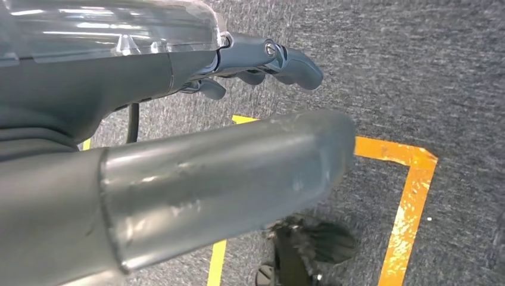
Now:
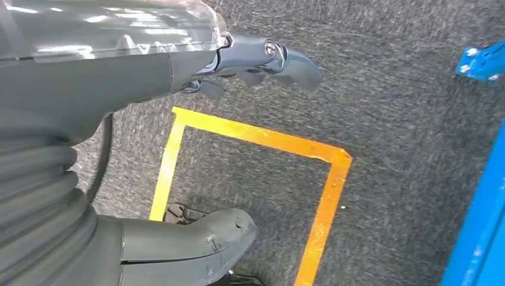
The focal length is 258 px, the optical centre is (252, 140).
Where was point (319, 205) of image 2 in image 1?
[397, 216]
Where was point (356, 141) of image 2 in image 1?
[442, 138]
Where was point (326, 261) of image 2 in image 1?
[411, 283]
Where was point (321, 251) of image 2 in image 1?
[403, 271]
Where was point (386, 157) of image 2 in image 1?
[489, 155]
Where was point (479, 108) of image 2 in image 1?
out of view
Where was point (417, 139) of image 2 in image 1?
out of view
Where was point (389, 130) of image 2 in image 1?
[490, 120]
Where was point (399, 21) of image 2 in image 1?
out of view
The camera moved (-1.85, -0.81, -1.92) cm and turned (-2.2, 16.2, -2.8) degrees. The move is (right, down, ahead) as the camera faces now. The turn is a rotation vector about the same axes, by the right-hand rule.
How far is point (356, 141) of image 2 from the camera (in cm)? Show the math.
In image 1: (442, 138)
Lens distortion: small
Without the rotation = (442, 138) rotated by (2.2, -16.2, 2.8) degrees = (347, 135)
Parallax in x = 347 - 356 = -9 px, too small to triangulate
Depth by eye ≈ 37.1 cm
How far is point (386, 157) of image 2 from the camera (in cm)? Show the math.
In image 1: (489, 155)
Lens distortion: small
Without the rotation = (489, 155) rotated by (2.2, -16.2, 2.8) degrees = (379, 151)
Parallax in x = 379 - 386 = -7 px, too small to triangulate
Depth by eye ≈ 36.6 cm
